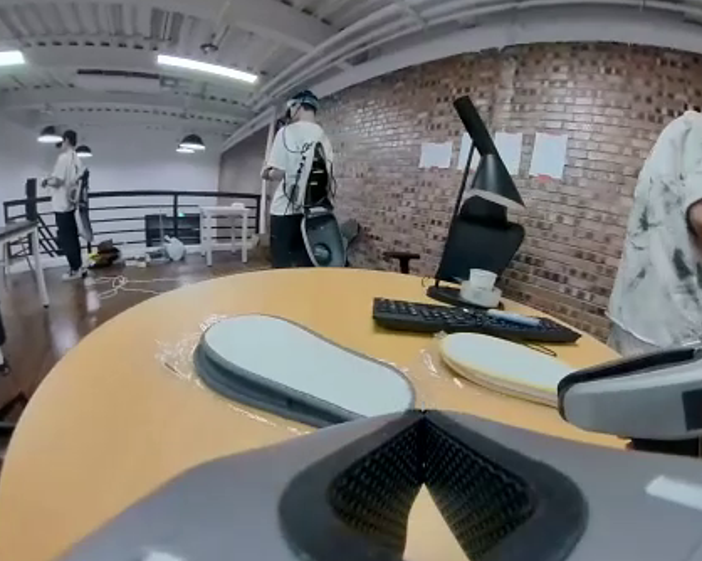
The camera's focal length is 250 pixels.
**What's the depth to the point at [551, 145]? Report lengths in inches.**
46.1 inches

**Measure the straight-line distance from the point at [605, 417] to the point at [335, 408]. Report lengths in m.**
0.213 metres

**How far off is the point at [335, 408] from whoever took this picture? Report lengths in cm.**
22.6 centimetres

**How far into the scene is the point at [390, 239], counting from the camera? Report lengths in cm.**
236.7 centimetres

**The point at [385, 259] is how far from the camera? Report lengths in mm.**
2445 millimetres

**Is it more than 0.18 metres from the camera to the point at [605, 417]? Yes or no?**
No

